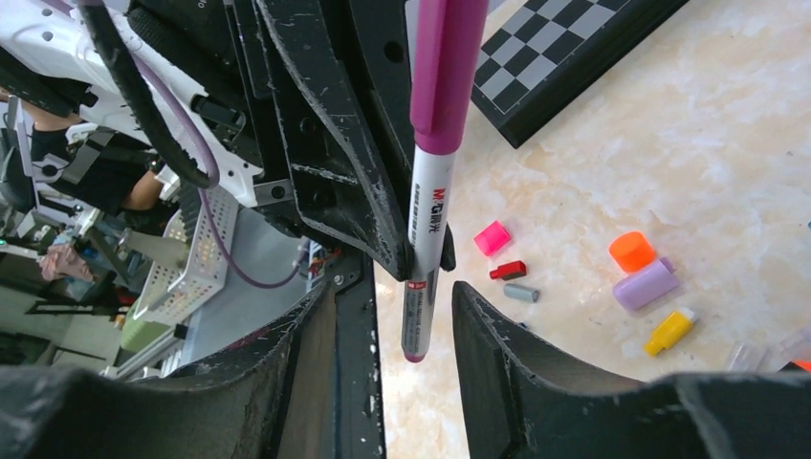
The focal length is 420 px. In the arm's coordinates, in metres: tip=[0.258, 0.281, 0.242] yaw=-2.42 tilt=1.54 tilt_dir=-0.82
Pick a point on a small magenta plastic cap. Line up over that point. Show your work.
Small magenta plastic cap: pixel (491, 239)
Spot straight below the gripper: (601, 416)
Offset right in the image ≈ -0.057 m
Offset up in the image ≈ 0.175 m
Image right, in the arm's axes = (cos(yaw), sin(yaw)) = (cos(-2.42), sin(-2.42)) = (-0.751, -0.661)
Image up, in the arm's axes = (-sin(yaw), cos(yaw)) = (0.661, -0.751)
Move = offset right · image right + offset up · image up = -0.057 · (-0.751, -0.661) + 0.175 · (0.661, -0.751) = (0.158, -0.094) m
Target = tip + move = (0.258, 0.281) + (0.158, -0.094) = (0.416, 0.187) m
Distance to move = √(0.158² + (-0.094)²) = 0.184 m
Lined up before the move (within 0.02 m)? 0.184 ≥ 0.02, so no
